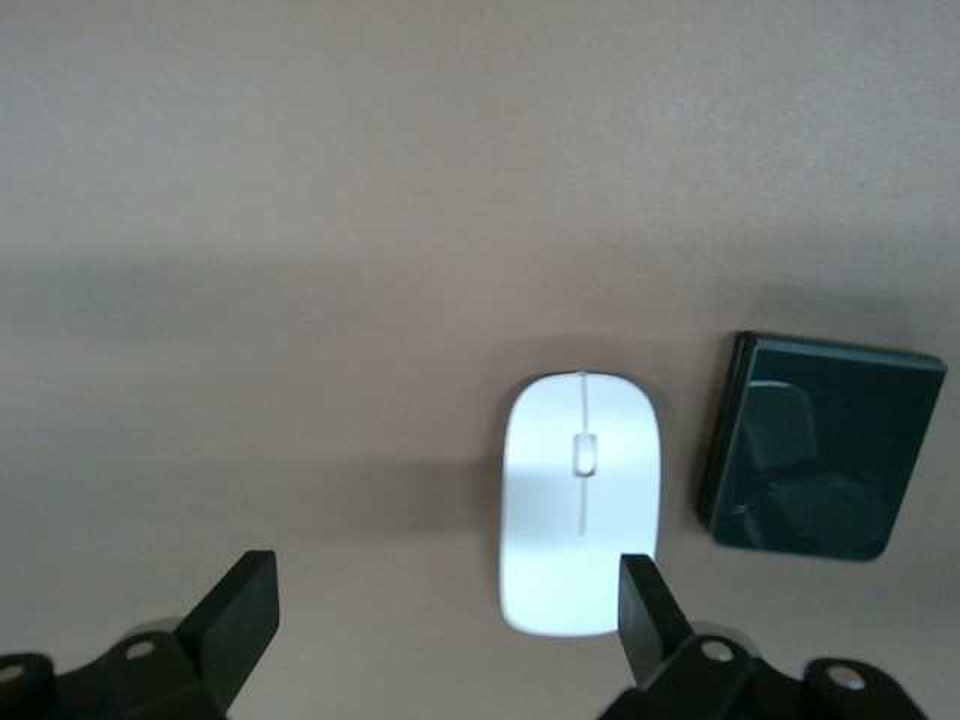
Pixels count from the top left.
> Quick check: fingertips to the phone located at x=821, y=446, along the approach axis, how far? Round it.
2 in
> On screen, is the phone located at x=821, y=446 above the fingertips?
yes
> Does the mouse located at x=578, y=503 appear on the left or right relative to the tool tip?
right
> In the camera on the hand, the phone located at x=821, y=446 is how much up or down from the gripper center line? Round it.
up: 1 in
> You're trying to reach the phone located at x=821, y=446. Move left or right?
right
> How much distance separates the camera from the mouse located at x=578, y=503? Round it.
8 in
